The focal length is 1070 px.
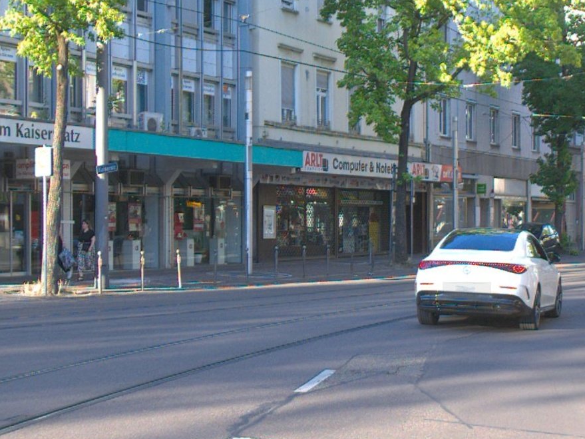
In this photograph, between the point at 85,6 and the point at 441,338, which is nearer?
the point at 441,338

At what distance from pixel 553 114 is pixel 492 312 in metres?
41.9

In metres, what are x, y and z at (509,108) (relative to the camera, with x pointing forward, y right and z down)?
(60.63, 12.26, -6.00)

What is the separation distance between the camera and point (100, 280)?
2655 cm

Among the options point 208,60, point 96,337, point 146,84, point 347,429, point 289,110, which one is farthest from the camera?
point 289,110

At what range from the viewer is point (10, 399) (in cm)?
940

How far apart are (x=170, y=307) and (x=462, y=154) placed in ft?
121

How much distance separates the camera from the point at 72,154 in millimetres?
30895

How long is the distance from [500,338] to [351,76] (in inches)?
999

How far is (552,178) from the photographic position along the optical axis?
183 feet

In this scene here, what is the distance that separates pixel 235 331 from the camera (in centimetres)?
1542

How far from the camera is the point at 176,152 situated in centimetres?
3180

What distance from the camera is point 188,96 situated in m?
37.4

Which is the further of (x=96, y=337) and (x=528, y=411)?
(x=96, y=337)

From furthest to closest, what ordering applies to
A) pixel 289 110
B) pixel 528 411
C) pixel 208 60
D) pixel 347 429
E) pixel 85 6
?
pixel 289 110 → pixel 208 60 → pixel 85 6 → pixel 528 411 → pixel 347 429

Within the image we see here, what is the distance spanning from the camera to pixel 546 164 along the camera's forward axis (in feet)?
183

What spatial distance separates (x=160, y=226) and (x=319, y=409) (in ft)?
86.9

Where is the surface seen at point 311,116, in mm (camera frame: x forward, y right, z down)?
(42674, 752, -3910)

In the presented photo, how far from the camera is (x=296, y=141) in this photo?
137 ft

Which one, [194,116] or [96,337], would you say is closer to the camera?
[96,337]

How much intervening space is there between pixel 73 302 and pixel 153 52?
1417cm

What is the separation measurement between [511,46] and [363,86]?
10.0 meters

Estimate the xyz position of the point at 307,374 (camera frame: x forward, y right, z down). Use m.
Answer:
(11.14, 0.15, 1.52)
